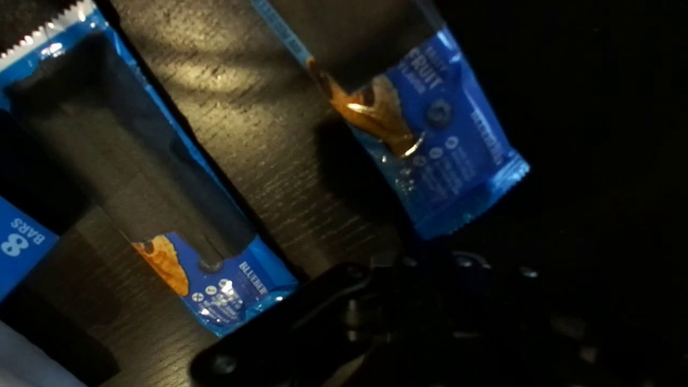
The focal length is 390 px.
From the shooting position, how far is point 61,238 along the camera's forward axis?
16.8 cm

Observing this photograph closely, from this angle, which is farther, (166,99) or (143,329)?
(143,329)

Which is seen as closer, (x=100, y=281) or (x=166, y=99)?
(x=166, y=99)

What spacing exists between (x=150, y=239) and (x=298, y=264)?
6.3cm

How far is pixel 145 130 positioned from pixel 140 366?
0.149 m

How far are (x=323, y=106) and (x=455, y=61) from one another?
48 mm

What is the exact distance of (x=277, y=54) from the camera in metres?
0.131

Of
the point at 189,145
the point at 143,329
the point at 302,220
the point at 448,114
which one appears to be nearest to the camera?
the point at 448,114

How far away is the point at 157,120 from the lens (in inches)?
5.37

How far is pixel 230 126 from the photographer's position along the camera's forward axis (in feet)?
0.472

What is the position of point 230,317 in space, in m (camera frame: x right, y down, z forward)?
(-0.051, 0.053, 0.172)

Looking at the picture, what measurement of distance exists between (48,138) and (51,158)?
0.018 m

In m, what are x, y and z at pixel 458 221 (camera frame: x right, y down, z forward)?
(0.041, 0.009, 0.144)

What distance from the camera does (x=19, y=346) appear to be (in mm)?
181

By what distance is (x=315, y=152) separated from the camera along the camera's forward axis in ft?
0.497

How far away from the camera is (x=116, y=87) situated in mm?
129

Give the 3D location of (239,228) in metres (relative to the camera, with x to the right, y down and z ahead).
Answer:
(-0.043, 0.013, 0.159)

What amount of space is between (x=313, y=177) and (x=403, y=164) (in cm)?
4.0

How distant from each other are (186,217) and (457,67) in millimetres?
110

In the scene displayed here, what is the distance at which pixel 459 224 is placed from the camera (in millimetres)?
145

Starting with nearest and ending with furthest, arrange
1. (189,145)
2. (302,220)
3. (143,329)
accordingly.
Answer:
(189,145), (302,220), (143,329)

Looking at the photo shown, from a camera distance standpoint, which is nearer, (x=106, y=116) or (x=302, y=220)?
(x=106, y=116)

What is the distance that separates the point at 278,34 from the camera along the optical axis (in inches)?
4.69
